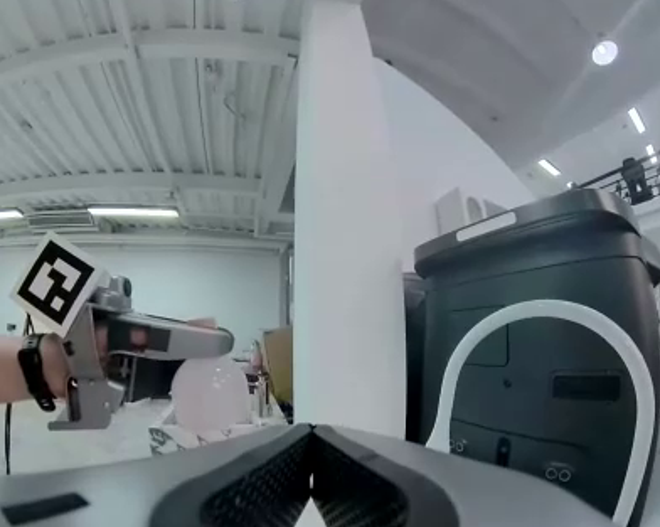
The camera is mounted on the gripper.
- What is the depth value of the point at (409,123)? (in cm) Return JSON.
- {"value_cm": 222}
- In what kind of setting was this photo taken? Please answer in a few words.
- A large indoor industrial-style space
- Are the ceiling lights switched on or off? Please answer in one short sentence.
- The ceiling lights are switched on.
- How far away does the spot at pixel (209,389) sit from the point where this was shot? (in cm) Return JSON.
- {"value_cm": 20}
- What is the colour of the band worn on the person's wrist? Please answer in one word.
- Black
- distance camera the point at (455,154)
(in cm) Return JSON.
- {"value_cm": 233}
